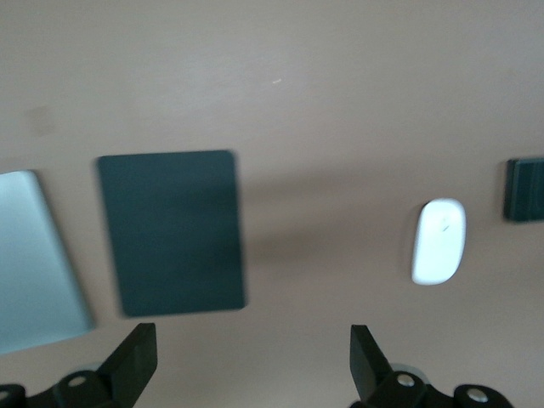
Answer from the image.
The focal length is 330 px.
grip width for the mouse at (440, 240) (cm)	6.6
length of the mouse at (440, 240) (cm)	11.6
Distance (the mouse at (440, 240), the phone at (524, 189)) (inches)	5.0
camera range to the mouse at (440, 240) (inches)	16.5
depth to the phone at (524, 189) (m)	0.419
